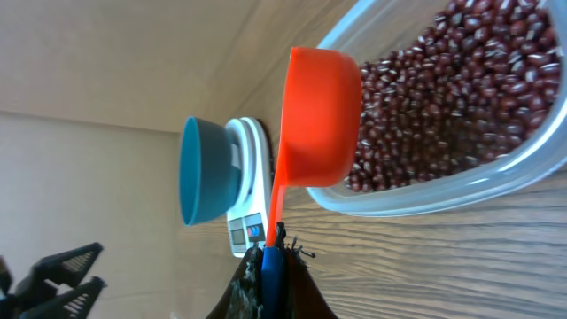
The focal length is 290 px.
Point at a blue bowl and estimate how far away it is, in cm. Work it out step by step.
Location: (209, 175)
Edge pixels: (209, 122), (209, 220)
Size in pixels = 220 − 122 = 98 px
Real size ≈ 13.8 cm
Depth = focal length × real size / size in pixels = 290 × 13.8 / 98 = 40.8 cm
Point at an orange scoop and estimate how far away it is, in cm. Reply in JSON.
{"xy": [323, 82], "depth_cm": 11.0}
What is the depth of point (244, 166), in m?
0.408
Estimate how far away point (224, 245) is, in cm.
58.7
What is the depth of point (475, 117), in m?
0.150
